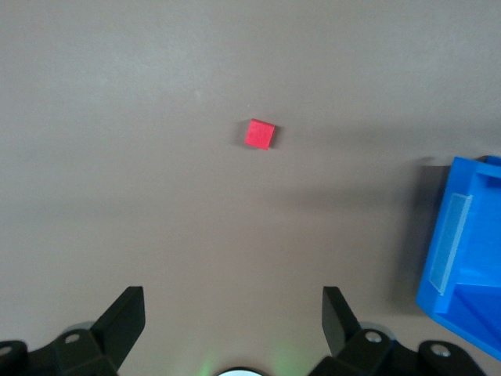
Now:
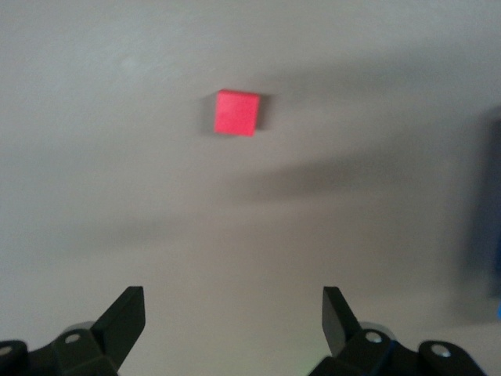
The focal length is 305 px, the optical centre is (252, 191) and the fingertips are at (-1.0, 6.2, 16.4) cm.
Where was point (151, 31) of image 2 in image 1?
[216, 77]
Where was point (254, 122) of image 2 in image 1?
[269, 141]
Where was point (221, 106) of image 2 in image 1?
[251, 128]
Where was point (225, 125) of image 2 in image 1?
[251, 141]
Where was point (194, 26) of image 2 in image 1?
[243, 78]
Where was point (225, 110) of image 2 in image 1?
[252, 131]
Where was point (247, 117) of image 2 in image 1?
[266, 138]
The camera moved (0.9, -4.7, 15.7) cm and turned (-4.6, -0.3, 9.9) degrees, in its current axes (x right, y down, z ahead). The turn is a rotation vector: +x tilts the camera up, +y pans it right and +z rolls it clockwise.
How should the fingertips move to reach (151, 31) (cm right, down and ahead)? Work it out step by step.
Same point in image 1: (216, 77)
Lens distortion: small
With the camera's turn undone = (216, 77) rotated by (4.6, 0.3, -9.9) degrees = (195, 57)
Parallax in x = 195 − 151 = 44 px
Pixels from centre = 195 − 252 = -57 px
Depth = (focal length × move right − pixels from centre × move ahead) ÷ parallax = (305 × 0.9 − (-57) × 15.7) ÷ 44 = (274.5 − (-894.9)) ÷ 44 = 1169.4 ÷ 44 = 26.6 cm
Right of the camera ≈ -9.0 cm
Down from the camera ≈ -14.1 cm
Offset = (right, down, depth) − fingertips = (-9.0, -14.1, 26.6) − (-1.0, 6.2, 16.4) = (-8.0, -20.3, 10.2) cm
Would the fingertips close on that exact spot? no
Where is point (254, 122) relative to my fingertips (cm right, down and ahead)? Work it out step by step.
Same point in image 1: (269, 141)
Lens distortion: small
With the camera's turn undone = (269, 141) rotated by (4.6, 0.3, -9.9) degrees = (260, 113)
Parallax in y = 113 − 122 = -9 px, too small to triangulate
Depth ≈ 27.2 cm
Right of the camera = (x − centre x) × depth ÷ focal length = (254 − 252) × 27.2 ÷ 305 = 0.2 cm
Down from the camera = (y − centre y) × depth ÷ focal length = (122 − 191) × 27.2 ÷ 305 = -6.2 cm
Offset = (right, down, depth) − fingertips = (0.2, -6.2, 27.2) − (-1.0, 6.2, 16.4) = (1.2, -12.4, 10.8) cm
Would the fingertips close on that exact spot? no
